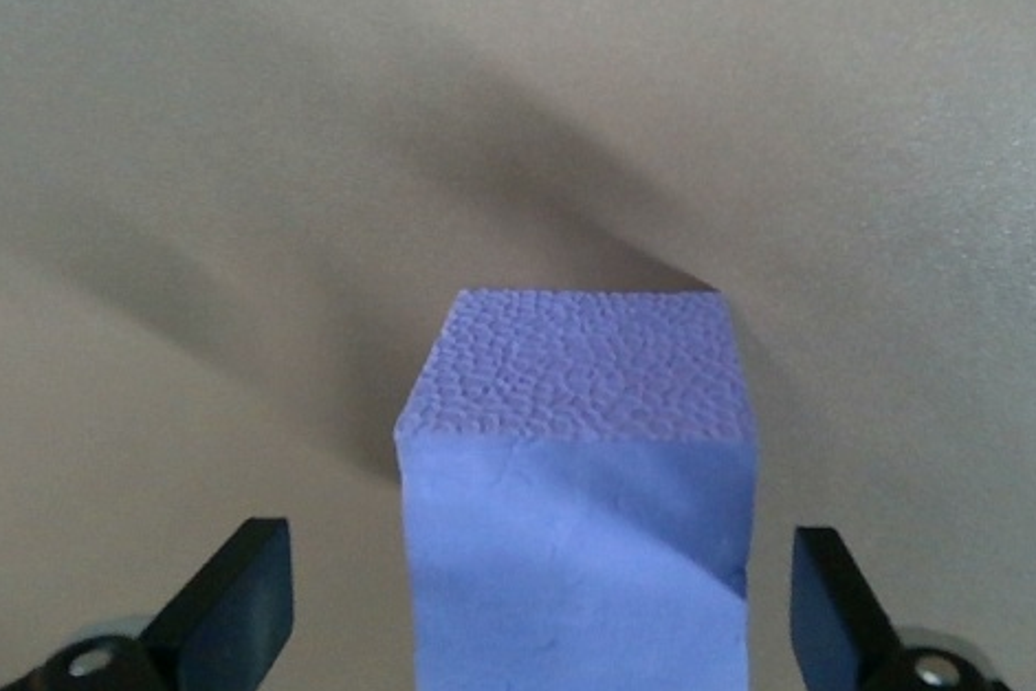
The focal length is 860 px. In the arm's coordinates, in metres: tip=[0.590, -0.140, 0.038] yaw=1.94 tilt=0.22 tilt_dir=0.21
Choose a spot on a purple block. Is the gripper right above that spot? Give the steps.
Purple block: pixel (577, 524)
Where the gripper would land: (542, 569)
Offset right in the picture ≈ 0.009 m
Offset up in the picture ≈ 0.022 m
Picture right, in the arm's axes = (cos(yaw), sin(yaw)) = (cos(1.94), sin(1.94)) = (-0.361, 0.933)
Picture up, in the arm's axes = (-sin(yaw), cos(yaw)) = (-0.933, -0.361)
Move = offset right × picture right + offset up × picture up = 0.009 × (-0.361, 0.933) + 0.022 × (-0.933, -0.361) = (-0.024, 0.000) m
Goal = tip + move = (0.590, -0.140) + (-0.024, 0.000) = (0.566, -0.140) m
Distance to move = √((-0.024)² + 0.000²) = 0.024 m
Lined up (within 0.02 m)? 0.024 ≥ 0.02, so no
